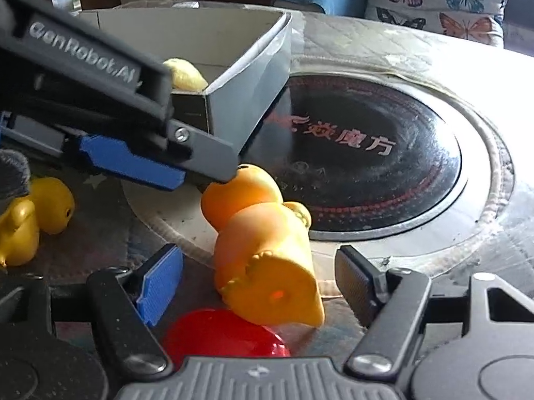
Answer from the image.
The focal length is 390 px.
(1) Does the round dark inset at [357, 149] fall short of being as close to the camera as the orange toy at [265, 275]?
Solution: yes
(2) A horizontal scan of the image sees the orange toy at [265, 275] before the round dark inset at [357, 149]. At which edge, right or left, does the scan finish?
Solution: right
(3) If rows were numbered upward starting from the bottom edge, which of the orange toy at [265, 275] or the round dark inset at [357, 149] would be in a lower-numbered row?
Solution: the orange toy
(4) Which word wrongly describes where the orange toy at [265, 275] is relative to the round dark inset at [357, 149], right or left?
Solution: right
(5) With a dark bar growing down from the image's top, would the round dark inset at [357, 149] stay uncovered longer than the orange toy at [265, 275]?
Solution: no
